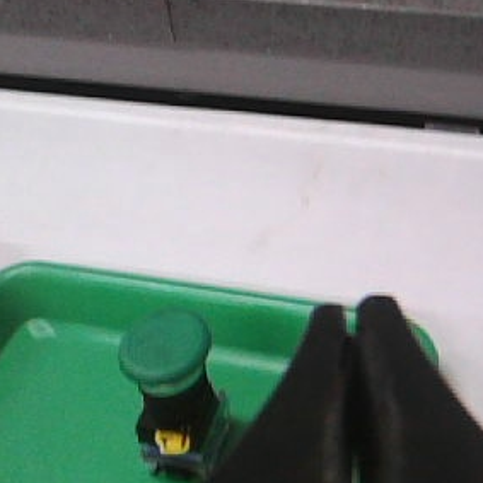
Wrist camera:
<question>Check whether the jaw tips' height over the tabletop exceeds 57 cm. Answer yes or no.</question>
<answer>no</answer>
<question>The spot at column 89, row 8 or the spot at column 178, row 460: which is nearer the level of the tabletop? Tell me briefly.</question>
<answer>It's the spot at column 178, row 460.</answer>
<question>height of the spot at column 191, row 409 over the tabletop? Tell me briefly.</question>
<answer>Its height is 4.9 cm.</answer>
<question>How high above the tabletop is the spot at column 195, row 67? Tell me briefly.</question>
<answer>Its height is 3.1 cm.</answer>
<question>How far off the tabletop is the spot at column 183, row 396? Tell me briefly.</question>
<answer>It's 6.0 cm up.</answer>
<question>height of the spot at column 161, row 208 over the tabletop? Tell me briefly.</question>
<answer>Its height is 0.0 cm.</answer>
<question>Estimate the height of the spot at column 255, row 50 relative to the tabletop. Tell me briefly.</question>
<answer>It's 5.9 cm up.</answer>
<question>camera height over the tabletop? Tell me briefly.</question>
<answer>It's 36.3 cm up.</answer>
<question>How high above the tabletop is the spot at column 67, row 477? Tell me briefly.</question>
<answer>It's 0.0 cm up.</answer>
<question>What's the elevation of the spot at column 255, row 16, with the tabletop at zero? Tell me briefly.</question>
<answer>It's 8.6 cm up.</answer>
